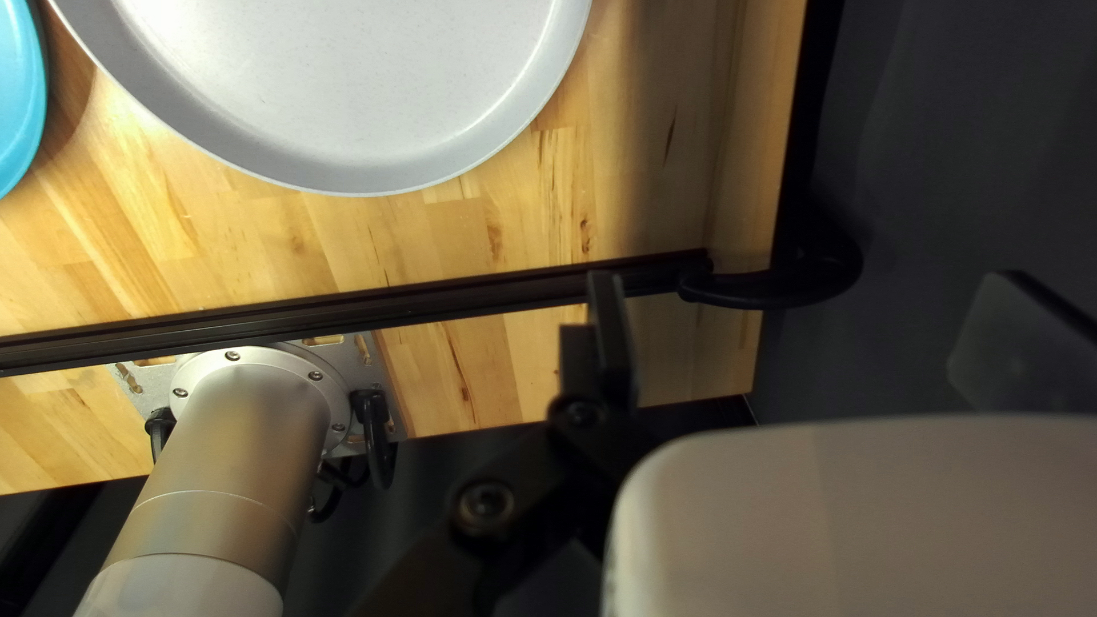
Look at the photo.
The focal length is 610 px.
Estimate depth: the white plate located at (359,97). In camera coordinates, the white plate located at (359,97) has a depth of 32.9 centimetres.
